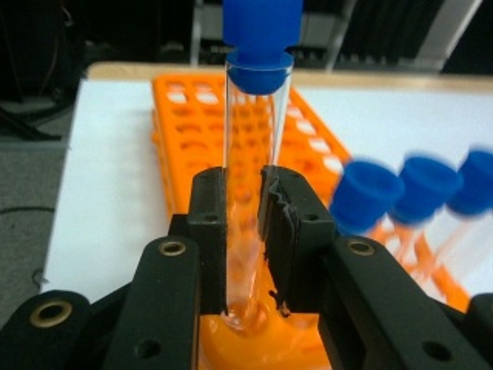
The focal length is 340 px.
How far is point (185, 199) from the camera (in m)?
0.176
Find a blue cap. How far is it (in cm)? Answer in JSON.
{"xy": [368, 190], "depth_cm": 8.5}
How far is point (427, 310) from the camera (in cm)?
5.3
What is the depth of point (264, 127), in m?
0.067
